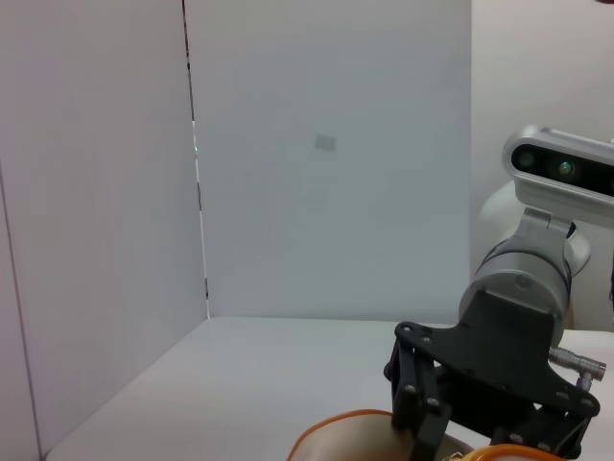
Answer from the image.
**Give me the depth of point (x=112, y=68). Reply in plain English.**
The depth of point (x=112, y=68) is 70.2 cm.

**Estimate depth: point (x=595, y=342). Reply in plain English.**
The scene depth at point (x=595, y=342) is 76.2 cm.

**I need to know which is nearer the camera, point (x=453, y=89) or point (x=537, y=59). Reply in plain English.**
Looking at point (x=453, y=89) and point (x=537, y=59), the camera sits closer to point (x=453, y=89).

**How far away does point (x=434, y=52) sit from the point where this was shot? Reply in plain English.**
The camera is separated from point (x=434, y=52) by 81.3 cm.

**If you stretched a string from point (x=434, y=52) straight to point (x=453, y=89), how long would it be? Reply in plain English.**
The vector from point (x=434, y=52) to point (x=453, y=89) has a length of 5.8 cm.

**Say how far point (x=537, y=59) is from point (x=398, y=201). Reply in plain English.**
The straight-line distance between point (x=537, y=59) and point (x=398, y=201) is 72.0 cm.

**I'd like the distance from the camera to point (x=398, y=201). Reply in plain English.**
The picture puts point (x=398, y=201) at a depth of 86.8 cm.

